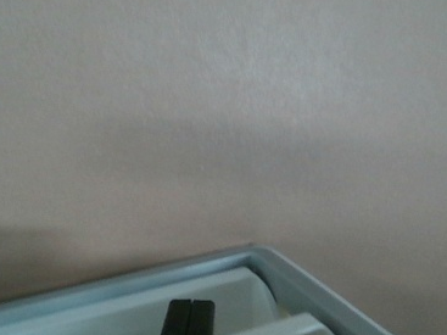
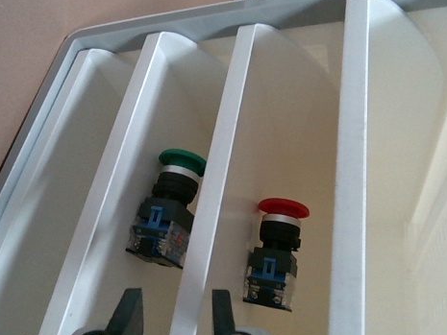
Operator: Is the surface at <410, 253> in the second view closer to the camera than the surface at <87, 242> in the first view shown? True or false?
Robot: False.
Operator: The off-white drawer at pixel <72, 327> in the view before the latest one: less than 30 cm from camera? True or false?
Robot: True.
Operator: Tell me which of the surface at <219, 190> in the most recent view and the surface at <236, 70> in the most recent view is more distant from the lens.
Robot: surface at <236, 70> in the most recent view
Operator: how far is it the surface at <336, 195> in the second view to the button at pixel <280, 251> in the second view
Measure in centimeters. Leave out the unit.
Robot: 11.5
